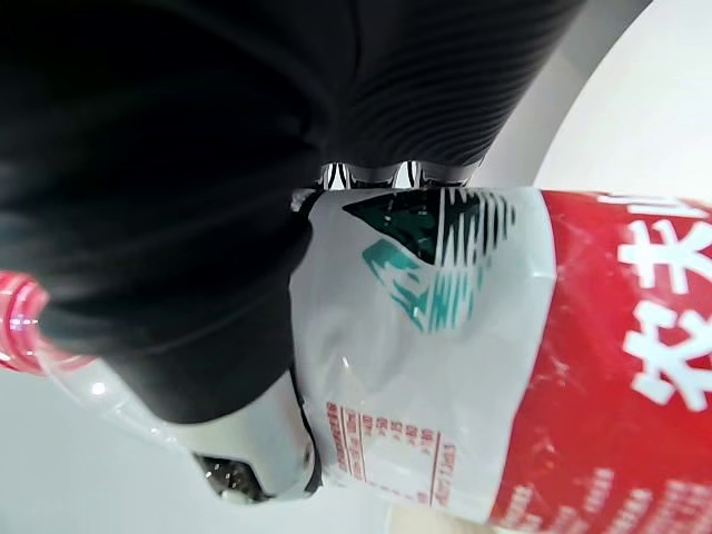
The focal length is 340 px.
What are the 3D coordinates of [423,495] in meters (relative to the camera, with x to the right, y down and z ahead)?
(0.018, 0.051, 0.079)

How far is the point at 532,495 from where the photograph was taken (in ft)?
0.231

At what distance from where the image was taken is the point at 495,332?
0.067 meters

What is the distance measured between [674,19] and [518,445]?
0.407 m

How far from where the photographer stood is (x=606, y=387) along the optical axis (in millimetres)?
63

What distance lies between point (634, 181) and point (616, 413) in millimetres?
347

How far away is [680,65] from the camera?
0.864ft

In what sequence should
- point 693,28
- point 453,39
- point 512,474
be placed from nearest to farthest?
point 453,39 → point 512,474 → point 693,28

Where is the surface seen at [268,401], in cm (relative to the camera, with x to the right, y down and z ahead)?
(-1.6, 2.5, 7.0)

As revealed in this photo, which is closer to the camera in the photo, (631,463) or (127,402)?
(631,463)

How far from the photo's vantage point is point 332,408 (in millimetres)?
77

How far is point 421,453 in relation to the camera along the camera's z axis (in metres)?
0.074

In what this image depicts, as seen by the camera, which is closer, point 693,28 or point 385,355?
point 385,355

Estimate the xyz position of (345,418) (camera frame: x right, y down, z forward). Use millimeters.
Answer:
(0, 32, 77)

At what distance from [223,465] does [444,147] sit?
88 mm

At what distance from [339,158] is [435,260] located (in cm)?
3.3

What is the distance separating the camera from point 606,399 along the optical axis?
0.063 m

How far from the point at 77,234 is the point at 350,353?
0.169 feet

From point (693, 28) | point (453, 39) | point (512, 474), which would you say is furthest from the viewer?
point (693, 28)

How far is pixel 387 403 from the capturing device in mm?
73

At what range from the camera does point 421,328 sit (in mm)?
70

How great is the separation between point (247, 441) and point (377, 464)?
0.031 m
